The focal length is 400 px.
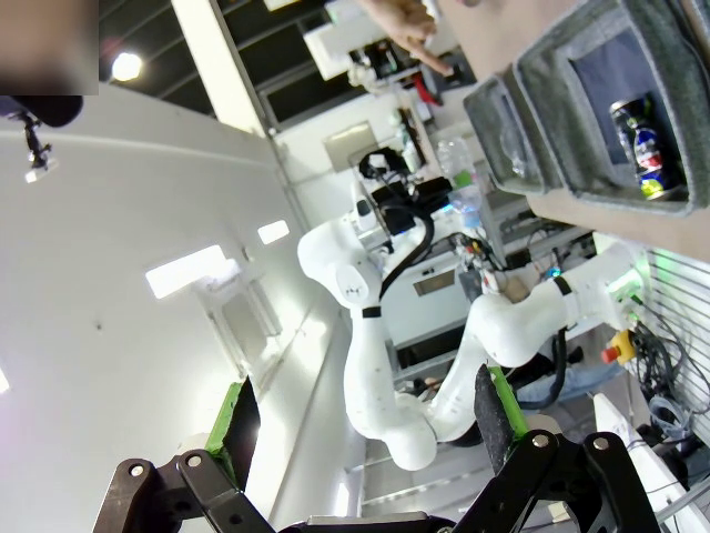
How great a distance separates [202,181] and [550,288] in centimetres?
354.5

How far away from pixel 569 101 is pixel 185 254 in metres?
2.848

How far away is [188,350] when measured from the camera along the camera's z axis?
239.6cm

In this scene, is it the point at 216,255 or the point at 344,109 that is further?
the point at 344,109

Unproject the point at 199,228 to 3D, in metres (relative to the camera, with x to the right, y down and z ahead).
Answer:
(-1.292, -0.395, 3.236)

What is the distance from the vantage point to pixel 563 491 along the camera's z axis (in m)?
0.085

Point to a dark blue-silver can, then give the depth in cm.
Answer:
(643, 146), 33.3 cm

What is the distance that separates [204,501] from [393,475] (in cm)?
412.5

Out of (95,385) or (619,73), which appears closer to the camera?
(619,73)

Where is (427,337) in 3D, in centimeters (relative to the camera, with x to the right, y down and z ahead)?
(106.9, 88.4, 571.7)

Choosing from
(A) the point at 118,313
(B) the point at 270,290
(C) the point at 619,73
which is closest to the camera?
(C) the point at 619,73

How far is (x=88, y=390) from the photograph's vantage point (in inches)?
60.73

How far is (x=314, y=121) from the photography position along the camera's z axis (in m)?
5.813

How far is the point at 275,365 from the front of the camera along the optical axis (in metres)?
3.358

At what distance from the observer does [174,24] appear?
4333 mm

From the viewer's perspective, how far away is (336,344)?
208.71 inches

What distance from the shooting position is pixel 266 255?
171.02 inches

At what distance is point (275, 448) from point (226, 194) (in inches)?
101.46
